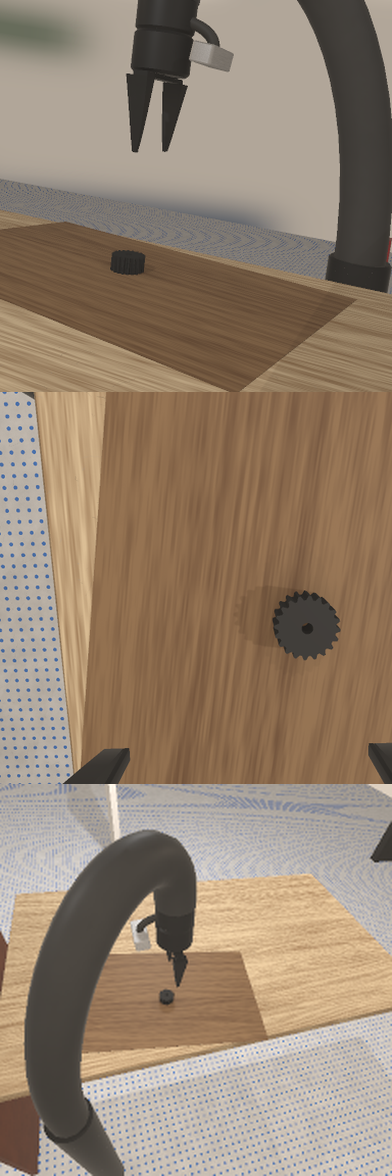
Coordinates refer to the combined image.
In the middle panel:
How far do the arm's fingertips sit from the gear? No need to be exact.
13 centimetres
